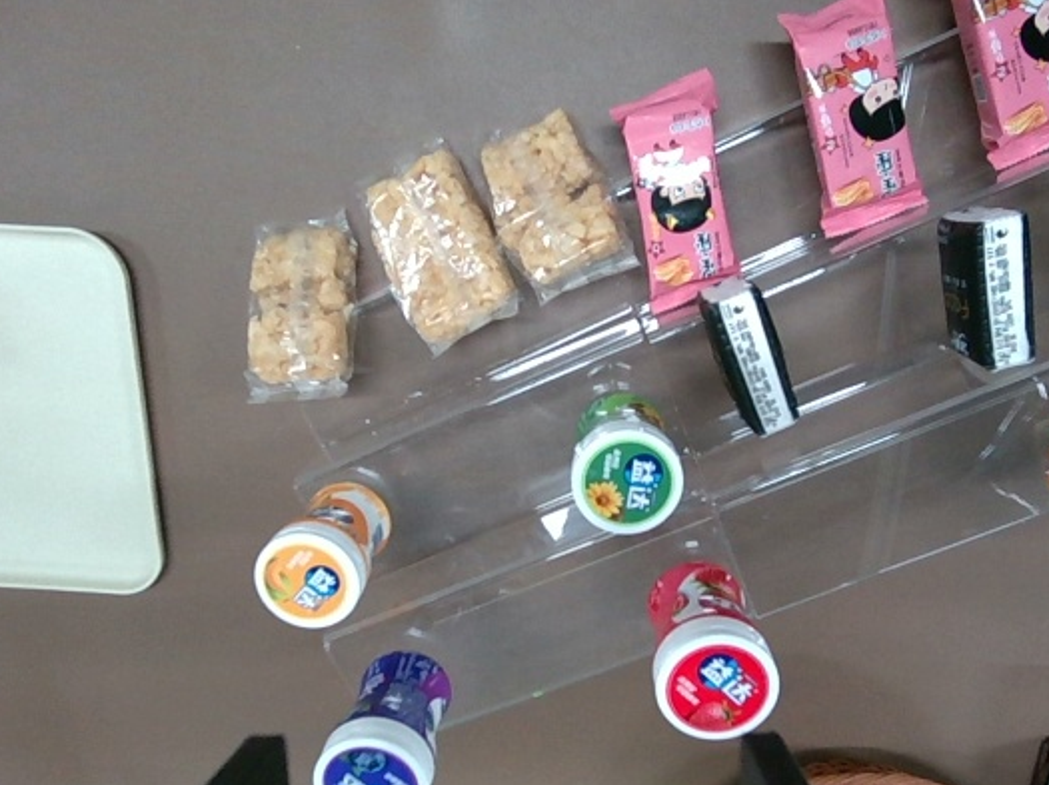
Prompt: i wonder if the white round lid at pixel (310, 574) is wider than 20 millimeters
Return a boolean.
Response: true

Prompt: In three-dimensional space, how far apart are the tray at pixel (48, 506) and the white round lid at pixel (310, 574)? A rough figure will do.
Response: 311 millimeters

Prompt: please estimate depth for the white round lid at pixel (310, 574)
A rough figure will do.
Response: 392 millimeters

